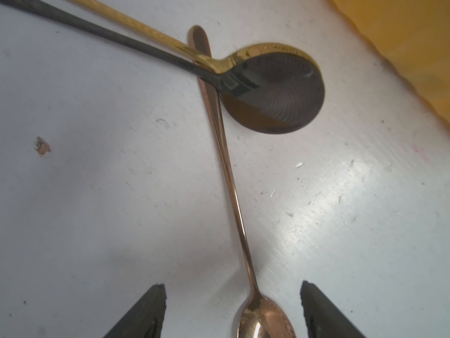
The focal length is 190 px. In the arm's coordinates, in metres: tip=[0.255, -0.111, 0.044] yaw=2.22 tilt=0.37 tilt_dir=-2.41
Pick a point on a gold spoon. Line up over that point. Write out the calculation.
Gold spoon: pixel (127, 20)
Where the gripper would land: (224, 256)
Offset right in the image ~ -0.055 m
Offset up in the image ~ 0.133 m
Image right, in the arm's axes = (cos(yaw), sin(yaw)) = (cos(2.22), sin(2.22)) = (-0.605, 0.797)
Image up, in the arm's axes = (-sin(yaw), cos(yaw)) = (-0.797, -0.605)
Move = offset right * image right + offset up * image up = -0.055 * (-0.605, 0.797) + 0.133 * (-0.797, -0.605) = (-0.073, -0.124) m
Goal = tip + move = (0.255, -0.111) + (-0.073, -0.124) = (0.182, -0.235) m
Distance to move = sqrt((-0.073)**2 + (-0.124)**2) = 0.144 m
Already lined up (within 0.02 m)? 0.144 >= 0.02, so no
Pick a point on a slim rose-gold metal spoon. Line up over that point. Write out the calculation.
Slim rose-gold metal spoon: pixel (233, 187)
Where the gripper would land: (224, 256)
Offset right in the image ~ 0.005 m
Offset up in the image ~ 0.044 m
Image right, in the arm's axes = (cos(yaw), sin(yaw)) = (cos(2.22), sin(2.22)) = (-0.605, 0.797)
Image up, in the arm's axes = (-sin(yaw), cos(yaw)) = (-0.797, -0.605)
Move = offset right * image right + offset up * image up = 0.005 * (-0.605, 0.797) + 0.044 * (-0.797, -0.605) = (-0.038, -0.023) m
Goal = tip + move = (0.255, -0.111) + (-0.038, -0.023) = (0.217, -0.134) m
Distance to move = sqrt((-0.038)**2 + (-0.023)**2) = 0.044 m
Already lined up (within 0.02 m)? 0.044 >= 0.02, so no
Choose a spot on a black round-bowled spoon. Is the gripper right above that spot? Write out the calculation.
Black round-bowled spoon: pixel (273, 93)
Where the gripper would land: (224, 256)
Offset right in the image ~ 0.026 m
Offset up in the image ~ 0.092 m
Image right, in the arm's axes = (cos(yaw), sin(yaw)) = (cos(2.22), sin(2.22)) = (-0.605, 0.797)
Image up, in the arm's axes = (-sin(yaw), cos(yaw)) = (-0.797, -0.605)
Move = offset right * image right + offset up * image up = 0.026 * (-0.605, 0.797) + 0.092 * (-0.797, -0.605) = (-0.089, -0.035) m
Goal = tip + move = (0.255, -0.111) + (-0.089, -0.035) = (0.166, -0.146) m
Distance to move = sqrt((-0.089)**2 + (-0.035)**2) = 0.096 m
Lined up (within 0.02 m)? 0.096 >= 0.02, so no
